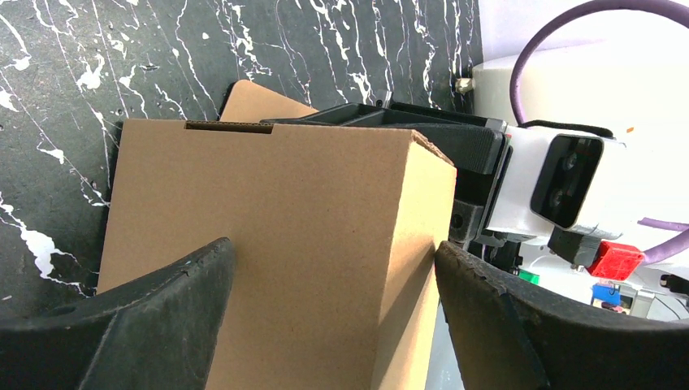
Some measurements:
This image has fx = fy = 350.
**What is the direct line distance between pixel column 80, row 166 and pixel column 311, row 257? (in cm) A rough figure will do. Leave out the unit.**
16

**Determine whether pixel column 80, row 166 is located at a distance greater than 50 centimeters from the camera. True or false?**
False

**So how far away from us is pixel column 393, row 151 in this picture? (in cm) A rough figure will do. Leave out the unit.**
11

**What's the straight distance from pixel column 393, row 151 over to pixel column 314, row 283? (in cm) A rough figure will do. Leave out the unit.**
5

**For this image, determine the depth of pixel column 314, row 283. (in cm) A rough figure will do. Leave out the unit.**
12

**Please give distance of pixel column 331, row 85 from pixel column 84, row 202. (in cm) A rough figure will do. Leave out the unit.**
24

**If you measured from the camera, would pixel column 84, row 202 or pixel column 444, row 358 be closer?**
pixel column 84, row 202

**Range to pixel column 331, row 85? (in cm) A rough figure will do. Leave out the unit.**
36

